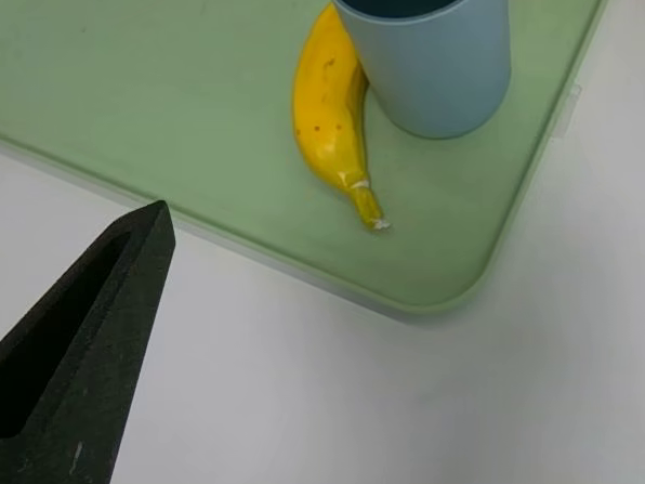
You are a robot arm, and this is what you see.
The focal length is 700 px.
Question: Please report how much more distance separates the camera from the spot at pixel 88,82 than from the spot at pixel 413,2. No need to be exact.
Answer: It's 0.09 m farther away.

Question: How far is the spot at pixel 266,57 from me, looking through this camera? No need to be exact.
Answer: Roughly 0.40 m from the viewpoint.

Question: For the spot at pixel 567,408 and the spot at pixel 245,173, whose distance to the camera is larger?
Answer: That's the spot at pixel 245,173.

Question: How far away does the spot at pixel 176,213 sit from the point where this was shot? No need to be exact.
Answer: About 0.37 m.

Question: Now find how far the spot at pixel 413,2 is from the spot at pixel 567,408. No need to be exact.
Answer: Estimated: 0.20 m.

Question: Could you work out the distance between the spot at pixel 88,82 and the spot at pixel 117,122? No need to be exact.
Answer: approx 0.04 m

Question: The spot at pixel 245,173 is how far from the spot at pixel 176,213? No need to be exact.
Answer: Looks like 0.04 m.

